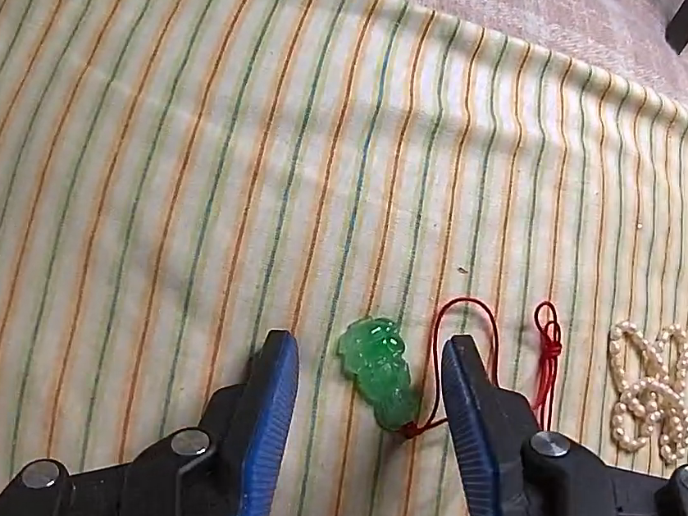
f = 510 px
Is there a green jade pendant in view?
yes
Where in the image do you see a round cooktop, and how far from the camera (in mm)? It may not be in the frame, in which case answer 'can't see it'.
can't see it
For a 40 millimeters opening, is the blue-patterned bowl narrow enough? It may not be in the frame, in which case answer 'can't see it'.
can't see it
